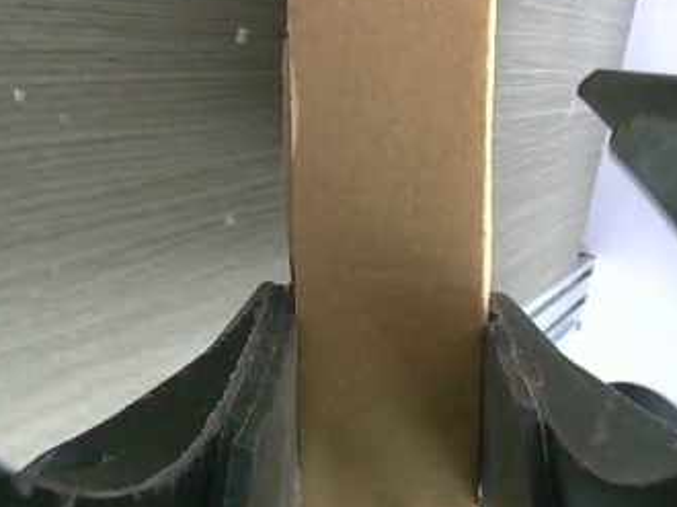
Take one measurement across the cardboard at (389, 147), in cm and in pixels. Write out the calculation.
Physical size: about 3.1 cm
Edge pixels: (286, 147), (491, 147)
Size in pixels = 491 - 286 = 205 px
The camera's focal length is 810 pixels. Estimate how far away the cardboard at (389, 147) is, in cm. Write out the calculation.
Depth = focal length * physical size / size in pixels = 810 * 3.1 / 205 = 12.2 cm
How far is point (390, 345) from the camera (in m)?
0.127
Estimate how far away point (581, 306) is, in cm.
79.0
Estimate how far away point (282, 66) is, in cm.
27.6
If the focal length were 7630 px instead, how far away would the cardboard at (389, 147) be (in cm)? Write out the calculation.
Depth = focal length * physical size / size in pixels = 7630 * 3.1 / 205 = 115.4 cm
